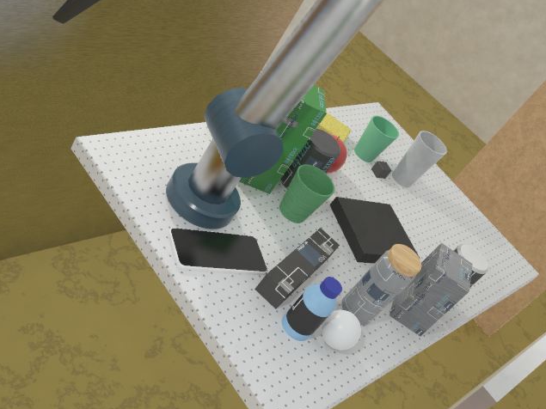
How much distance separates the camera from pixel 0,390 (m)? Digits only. 1.69
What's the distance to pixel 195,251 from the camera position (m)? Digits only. 1.07
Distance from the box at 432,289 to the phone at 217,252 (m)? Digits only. 0.36
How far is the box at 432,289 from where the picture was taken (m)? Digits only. 1.15
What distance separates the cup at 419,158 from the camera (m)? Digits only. 1.48
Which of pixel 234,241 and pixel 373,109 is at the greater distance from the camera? pixel 373,109
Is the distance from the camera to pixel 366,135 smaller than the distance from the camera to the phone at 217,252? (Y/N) N
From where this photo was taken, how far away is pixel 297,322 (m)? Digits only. 1.04
